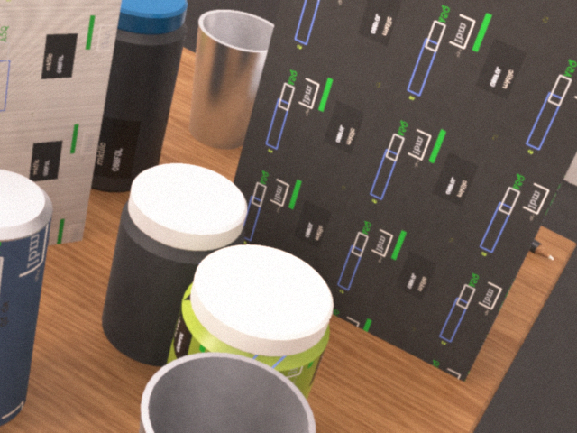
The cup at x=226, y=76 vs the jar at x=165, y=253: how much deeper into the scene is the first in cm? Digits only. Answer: 21.8
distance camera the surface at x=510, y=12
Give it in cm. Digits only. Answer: 52.3
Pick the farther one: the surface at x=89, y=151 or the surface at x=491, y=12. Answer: surface at x=89, y=151
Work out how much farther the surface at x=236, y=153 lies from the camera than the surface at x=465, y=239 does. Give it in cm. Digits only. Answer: 20.4
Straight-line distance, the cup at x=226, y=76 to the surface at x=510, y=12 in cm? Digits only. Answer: 28.2
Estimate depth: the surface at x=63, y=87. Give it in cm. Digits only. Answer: 58.1
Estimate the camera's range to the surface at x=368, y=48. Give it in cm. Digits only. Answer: 56.8
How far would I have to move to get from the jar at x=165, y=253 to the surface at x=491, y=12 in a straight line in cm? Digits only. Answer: 21.7
